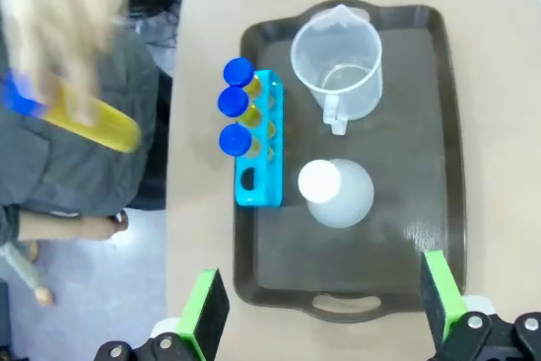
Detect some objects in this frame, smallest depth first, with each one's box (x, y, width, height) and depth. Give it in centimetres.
- white plastic bottle: [298, 159, 75, 70], 32.1 cm
- blue test tube rack: [235, 70, 49, 137], 42.9 cm
- clear plastic measuring cup: [291, 4, 91, 131], 44.8 cm

